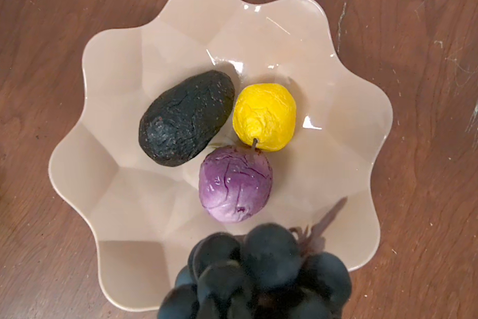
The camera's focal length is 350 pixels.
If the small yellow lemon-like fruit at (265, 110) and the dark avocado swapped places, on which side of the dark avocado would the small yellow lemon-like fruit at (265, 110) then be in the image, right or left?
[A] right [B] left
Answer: [B] left
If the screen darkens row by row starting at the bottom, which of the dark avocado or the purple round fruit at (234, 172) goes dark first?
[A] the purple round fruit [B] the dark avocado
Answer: [A] the purple round fruit
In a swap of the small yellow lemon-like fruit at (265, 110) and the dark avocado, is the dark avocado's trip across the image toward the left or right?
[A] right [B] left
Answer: [A] right
